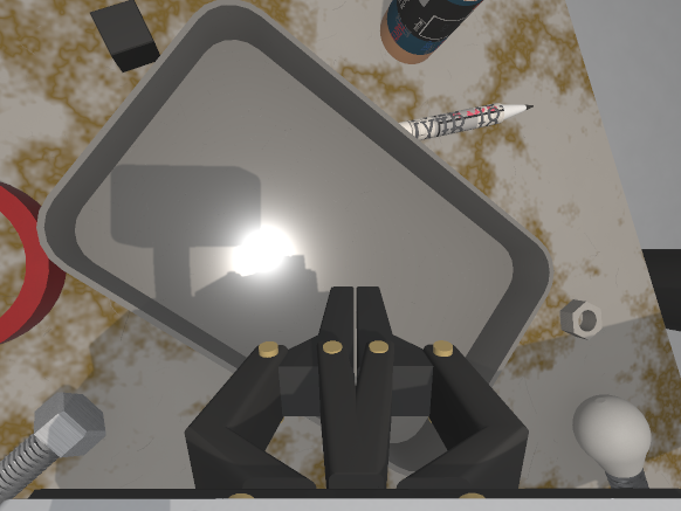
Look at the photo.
The bulb at (614, 439) and the bolt at (54, 436) sit about 34.4 centimeters from each other.
The nut at (587, 319) and the spot at pixel (136, 41) sit about 35.8 centimeters from each other.
The spot at pixel (621, 239) and the marker at (462, 119) sit about 17.1 centimeters from each other.
The tray at (286, 212) and the cube at (125, 35) sit about 12.9 centimeters from each other.
The spot at pixel (652, 234) and the spot at pixel (597, 128) sit about 106.0 centimeters from each other.
The spot at pixel (623, 21) and the spot at pixel (63, 303) sit about 142.8 centimeters from each other.
